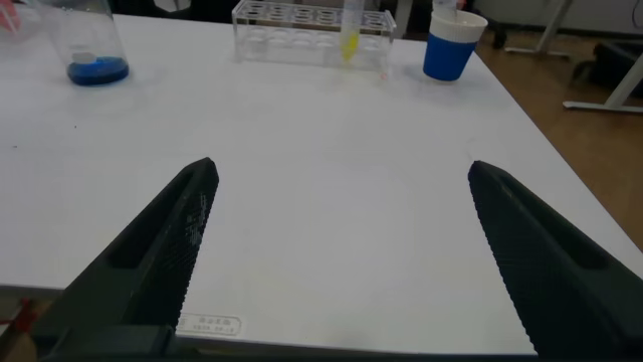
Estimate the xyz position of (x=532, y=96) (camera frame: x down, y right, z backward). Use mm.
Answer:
(-584, 1410, -2130)

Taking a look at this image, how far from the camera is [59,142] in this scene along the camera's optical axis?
341mm

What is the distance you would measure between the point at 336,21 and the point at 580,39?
374.0 cm

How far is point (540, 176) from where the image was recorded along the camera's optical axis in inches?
14.21

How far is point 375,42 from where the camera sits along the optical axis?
0.600 m

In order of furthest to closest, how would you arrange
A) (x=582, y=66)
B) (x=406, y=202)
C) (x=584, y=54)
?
(x=584, y=54), (x=582, y=66), (x=406, y=202)

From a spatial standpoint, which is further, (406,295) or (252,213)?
(252,213)

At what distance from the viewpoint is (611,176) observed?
1.569 metres

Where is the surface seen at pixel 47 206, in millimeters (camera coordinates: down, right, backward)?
(19, -234, -279)

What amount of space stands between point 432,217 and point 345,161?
0.108m

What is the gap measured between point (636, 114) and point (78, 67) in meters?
2.870

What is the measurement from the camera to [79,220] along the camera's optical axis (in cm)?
27.1

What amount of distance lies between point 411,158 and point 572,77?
9.203ft

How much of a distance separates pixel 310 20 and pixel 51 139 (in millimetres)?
369

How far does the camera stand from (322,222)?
290mm

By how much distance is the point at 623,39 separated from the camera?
3254 mm

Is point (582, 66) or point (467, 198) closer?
point (467, 198)

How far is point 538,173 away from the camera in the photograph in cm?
36.3

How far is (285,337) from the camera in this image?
8.52 inches

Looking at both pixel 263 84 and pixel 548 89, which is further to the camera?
pixel 548 89

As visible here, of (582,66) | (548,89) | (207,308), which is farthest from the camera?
(582,66)

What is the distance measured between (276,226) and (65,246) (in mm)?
165

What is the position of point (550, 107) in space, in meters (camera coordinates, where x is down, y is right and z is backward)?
(-0.490, 1.460, -2.041)
